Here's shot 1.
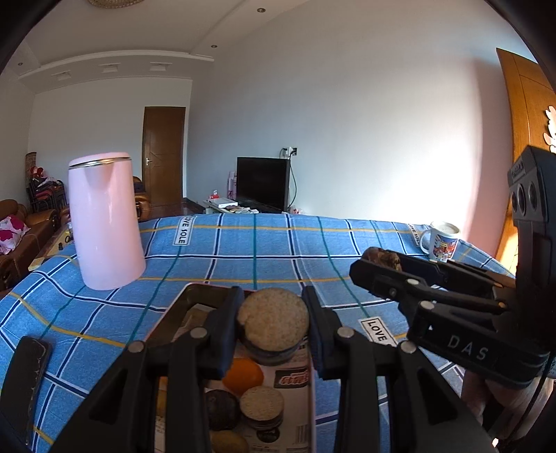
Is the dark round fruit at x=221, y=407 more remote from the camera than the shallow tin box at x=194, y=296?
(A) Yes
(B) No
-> (B) No
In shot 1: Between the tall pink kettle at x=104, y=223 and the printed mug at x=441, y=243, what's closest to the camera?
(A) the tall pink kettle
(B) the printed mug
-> (A) the tall pink kettle
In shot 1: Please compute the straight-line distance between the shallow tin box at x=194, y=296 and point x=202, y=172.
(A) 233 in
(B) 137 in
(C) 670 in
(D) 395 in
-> (B) 137 in
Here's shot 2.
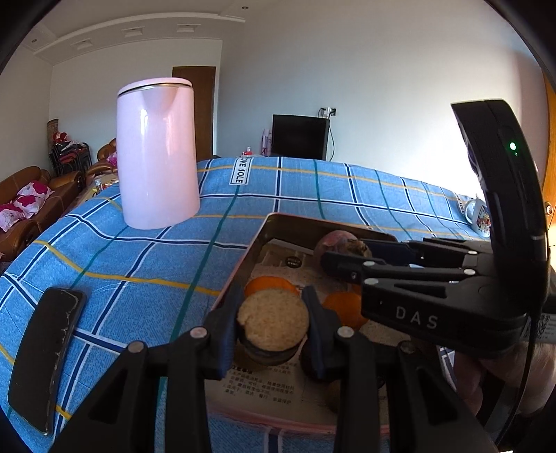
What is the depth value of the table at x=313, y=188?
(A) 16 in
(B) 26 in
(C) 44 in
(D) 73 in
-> (A) 16 in
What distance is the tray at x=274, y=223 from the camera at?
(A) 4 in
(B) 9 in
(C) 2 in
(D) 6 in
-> (B) 9 in
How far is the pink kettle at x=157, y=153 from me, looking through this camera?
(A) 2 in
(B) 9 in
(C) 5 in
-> (B) 9 in
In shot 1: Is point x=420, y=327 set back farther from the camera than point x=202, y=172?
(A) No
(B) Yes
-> (A) No
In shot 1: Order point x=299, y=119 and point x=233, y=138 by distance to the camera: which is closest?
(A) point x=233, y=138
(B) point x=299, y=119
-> (B) point x=299, y=119
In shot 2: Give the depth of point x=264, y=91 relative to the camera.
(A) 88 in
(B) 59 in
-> (A) 88 in
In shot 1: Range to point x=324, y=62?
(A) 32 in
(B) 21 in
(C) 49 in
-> (C) 49 in
